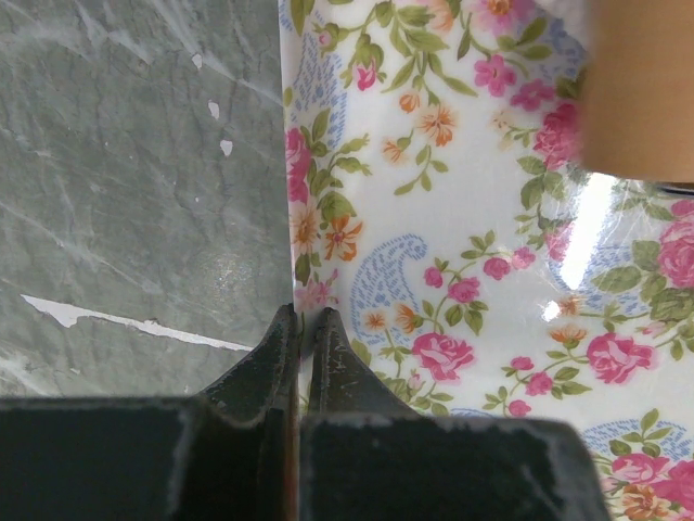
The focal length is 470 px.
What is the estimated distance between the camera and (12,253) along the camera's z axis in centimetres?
15.8

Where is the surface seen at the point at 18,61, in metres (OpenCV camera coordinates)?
(-0.095, -0.057, 0.131)

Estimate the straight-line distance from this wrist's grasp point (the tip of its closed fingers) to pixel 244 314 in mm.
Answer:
26

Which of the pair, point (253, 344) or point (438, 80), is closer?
point (438, 80)

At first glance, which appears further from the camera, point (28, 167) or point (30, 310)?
point (30, 310)

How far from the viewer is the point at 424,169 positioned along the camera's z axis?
0.428ft

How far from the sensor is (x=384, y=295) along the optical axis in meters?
0.148

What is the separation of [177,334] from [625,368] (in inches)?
5.88

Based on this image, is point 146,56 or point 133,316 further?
point 133,316

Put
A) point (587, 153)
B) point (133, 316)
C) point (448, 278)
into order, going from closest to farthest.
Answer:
1. point (587, 153)
2. point (448, 278)
3. point (133, 316)

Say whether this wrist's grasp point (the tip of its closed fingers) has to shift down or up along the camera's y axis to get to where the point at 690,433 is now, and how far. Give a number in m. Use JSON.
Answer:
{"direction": "down", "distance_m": 0.039}

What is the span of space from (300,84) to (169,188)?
2.06 inches

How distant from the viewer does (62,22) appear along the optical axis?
126mm

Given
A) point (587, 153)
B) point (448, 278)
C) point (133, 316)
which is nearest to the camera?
point (587, 153)

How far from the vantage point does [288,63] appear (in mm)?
122

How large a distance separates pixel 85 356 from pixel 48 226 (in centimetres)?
5.2

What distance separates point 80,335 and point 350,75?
0.134 meters

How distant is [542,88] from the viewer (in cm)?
11.8

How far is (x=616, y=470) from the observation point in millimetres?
163

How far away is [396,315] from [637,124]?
83 millimetres

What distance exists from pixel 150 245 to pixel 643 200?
0.482 ft

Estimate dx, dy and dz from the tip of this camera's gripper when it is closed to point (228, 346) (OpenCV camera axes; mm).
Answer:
(-32, 12, 16)

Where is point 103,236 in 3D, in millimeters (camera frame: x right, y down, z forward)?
(-80, -8, 152)

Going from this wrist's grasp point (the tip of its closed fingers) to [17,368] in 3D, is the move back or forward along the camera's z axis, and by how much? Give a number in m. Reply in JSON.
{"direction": "forward", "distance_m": 0.030}

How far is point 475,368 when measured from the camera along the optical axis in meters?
0.154

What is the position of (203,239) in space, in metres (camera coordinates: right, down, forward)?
(-0.046, -0.007, 0.149)

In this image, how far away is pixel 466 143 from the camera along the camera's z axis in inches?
4.97
